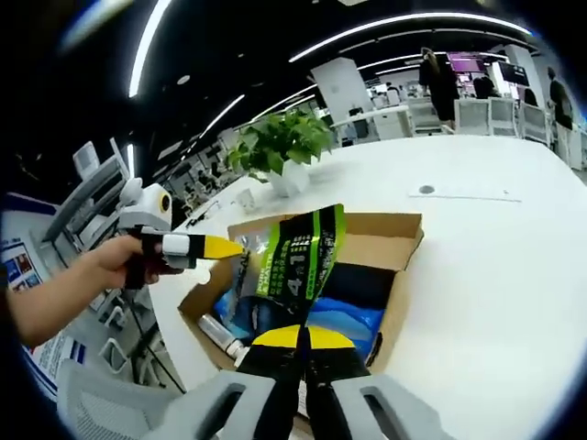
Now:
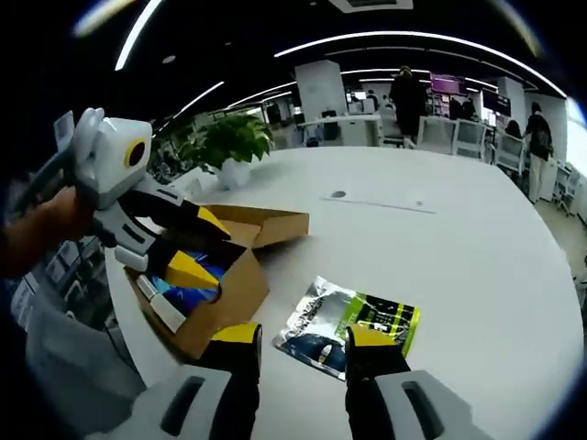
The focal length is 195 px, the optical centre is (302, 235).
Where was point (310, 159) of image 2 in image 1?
[365, 155]
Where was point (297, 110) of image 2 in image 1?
[323, 112]
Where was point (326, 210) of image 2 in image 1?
[422, 208]
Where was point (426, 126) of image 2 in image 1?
[461, 108]
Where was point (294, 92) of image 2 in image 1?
[317, 94]
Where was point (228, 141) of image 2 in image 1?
[280, 143]
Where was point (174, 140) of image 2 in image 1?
[205, 159]
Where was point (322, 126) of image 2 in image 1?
[352, 125]
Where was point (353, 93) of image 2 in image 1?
[374, 88]
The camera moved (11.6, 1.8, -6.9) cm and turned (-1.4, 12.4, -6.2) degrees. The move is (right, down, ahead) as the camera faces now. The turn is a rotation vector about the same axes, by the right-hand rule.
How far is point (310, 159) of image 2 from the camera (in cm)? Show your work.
Same point in image 1: (365, 155)
Lens distortion: too large to triangulate
Depth by eye ≈ 86.1 cm
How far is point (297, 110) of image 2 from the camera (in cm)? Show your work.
Same point in image 1: (323, 112)
Lens distortion: too large to triangulate
Depth by eye ≈ 491.2 cm
